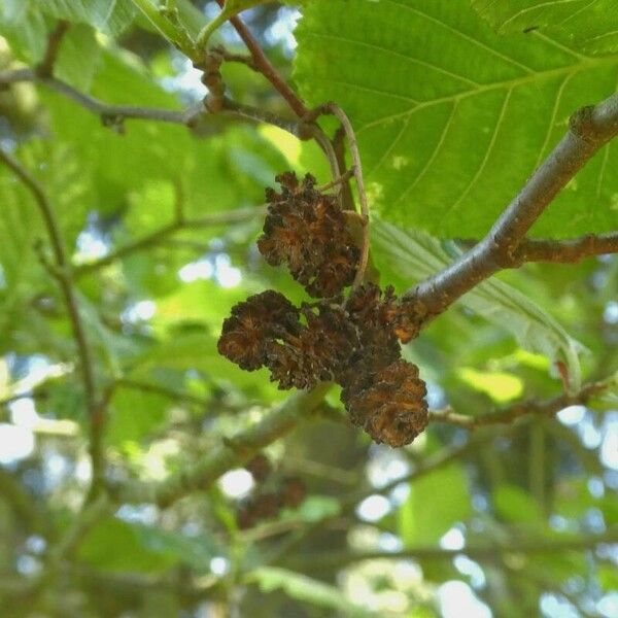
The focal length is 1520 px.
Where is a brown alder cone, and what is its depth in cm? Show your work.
Pixel: (309, 237)
Edges: (277, 176), (338, 293)
Apparent size = √((338 - 277)² + (293 - 176)²) = 132 px
Actual size ≈ 1.6 cm
Distance from the camera = focal length × actual size / apparent size = 1520 × 1.6 / 132 = 18.4 cm
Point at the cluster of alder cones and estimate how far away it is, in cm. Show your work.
Pixel: (330, 320)
Edges: (266, 193), (398, 444)
Apparent size = √((398 - 266)² + (444 - 193)²) = 284 px
Actual size ≈ 3.5 cm
Distance from the camera = focal length × actual size / apparent size = 1520 × 3.5 / 284 = 18.7 cm
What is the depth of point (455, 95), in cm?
23.0
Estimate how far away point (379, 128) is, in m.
0.228
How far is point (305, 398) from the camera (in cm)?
21.7
